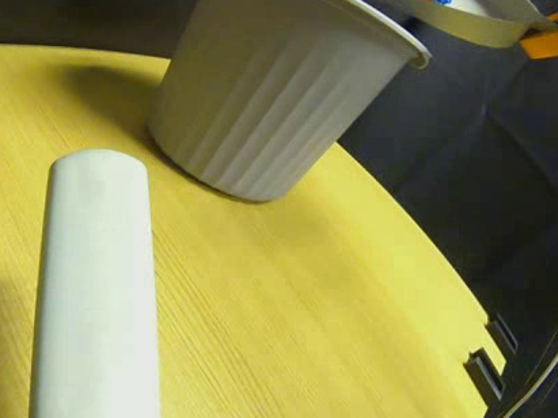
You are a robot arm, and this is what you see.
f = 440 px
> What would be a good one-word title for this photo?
Tabletop
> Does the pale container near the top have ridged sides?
Yes, vertical ridges.
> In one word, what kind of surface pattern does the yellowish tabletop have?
Woodgrain
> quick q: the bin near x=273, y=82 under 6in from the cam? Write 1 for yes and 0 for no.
0
